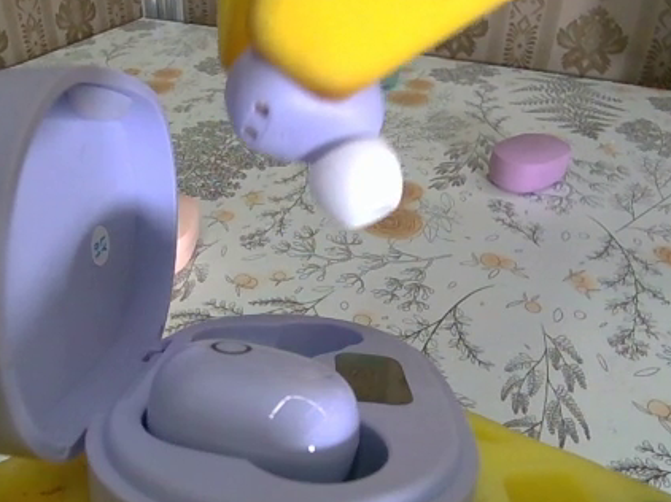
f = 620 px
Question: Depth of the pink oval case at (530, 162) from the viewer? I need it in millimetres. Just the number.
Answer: 418

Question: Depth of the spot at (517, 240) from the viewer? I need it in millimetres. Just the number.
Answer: 383

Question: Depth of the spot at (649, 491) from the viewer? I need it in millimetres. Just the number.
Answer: 70

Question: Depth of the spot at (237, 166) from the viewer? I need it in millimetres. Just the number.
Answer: 447

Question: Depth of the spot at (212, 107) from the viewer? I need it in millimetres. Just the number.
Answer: 539

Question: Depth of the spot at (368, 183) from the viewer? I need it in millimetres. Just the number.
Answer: 80

